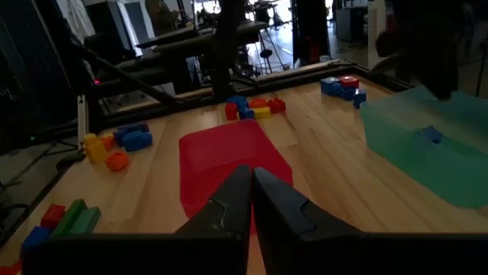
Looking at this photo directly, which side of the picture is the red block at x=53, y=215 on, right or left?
Left.

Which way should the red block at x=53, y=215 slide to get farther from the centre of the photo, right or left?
Left.

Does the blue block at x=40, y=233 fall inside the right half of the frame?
No.

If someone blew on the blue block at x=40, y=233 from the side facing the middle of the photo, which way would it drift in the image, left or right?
Left.

